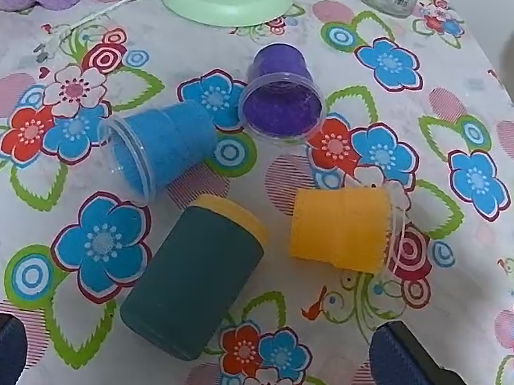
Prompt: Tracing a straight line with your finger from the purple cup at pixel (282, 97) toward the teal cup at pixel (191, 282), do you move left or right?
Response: left

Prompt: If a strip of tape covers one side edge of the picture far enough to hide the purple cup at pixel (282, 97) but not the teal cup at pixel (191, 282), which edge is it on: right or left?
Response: right

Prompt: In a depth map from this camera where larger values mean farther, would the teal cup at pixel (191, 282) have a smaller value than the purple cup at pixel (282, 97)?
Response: yes

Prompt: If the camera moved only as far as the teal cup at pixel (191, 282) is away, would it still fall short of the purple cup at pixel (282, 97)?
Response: yes

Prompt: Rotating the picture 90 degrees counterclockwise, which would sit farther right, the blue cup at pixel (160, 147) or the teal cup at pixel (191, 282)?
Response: the teal cup

